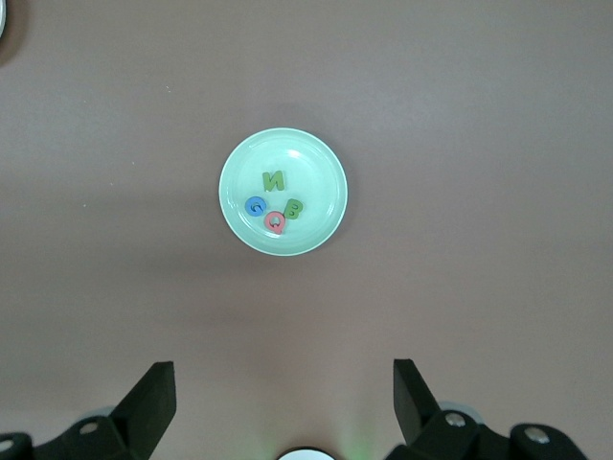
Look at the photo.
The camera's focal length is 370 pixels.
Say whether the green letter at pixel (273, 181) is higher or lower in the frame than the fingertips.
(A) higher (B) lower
A
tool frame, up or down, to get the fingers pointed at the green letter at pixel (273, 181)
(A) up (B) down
A
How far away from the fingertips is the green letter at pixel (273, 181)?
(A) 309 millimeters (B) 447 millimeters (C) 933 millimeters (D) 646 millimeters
B
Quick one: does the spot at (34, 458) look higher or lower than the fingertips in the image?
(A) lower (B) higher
A
